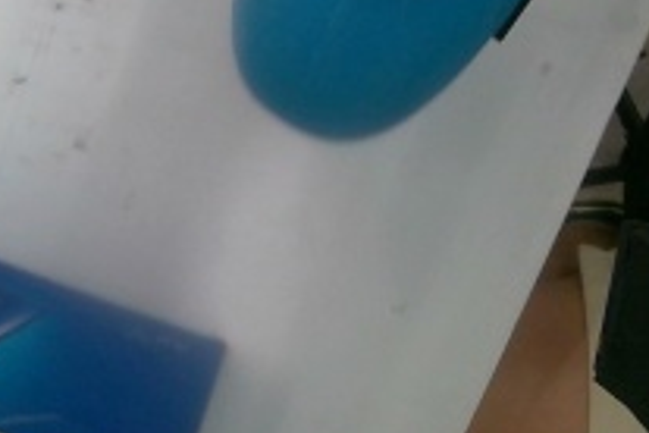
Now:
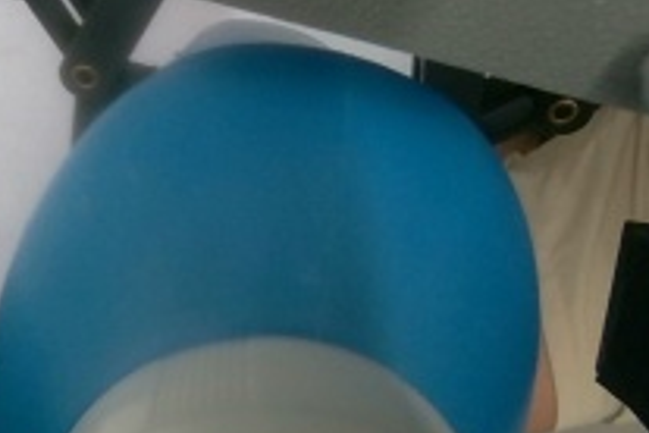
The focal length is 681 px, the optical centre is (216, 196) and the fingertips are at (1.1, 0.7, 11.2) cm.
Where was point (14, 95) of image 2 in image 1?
[176, 83]
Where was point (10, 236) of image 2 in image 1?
[148, 199]
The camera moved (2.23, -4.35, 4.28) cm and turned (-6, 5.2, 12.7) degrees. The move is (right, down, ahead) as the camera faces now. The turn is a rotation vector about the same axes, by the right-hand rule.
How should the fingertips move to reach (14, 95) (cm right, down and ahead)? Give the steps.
In image 1: (176, 83)
Lens distortion: small
Without the rotation = (176, 83) rotated by (6, -5.2, -12.7) degrees = (79, 26)
Shift in y = 26 - 95 = -69 px
Pixels from centre = 26 - 196 = -170 px
Depth = (focal length * move down - pixels from centre * move ahead) / shift = (681 * (-4.35) - (-170) * 4.28) / (-69) = (-2962.35 - (-727.6)) / (-69) = -2234.75 / (-69) = 32.4 cm
Right of the camera = (x - centre x) * depth / focal length = (14 - 216) * 32.4 / 681 = -9.6 cm
Down from the camera = (y - centre y) * depth / focal length = (95 - 196) * 32.4 / 681 = -4.8 cm
From the fingertips = (right, down, depth) - fingertips = (-9.6, -4.8, 32.4) - (1.1, 0.7, 11.2) = (-10.7, -5.5, 21.2) cm
Between the fingers? no
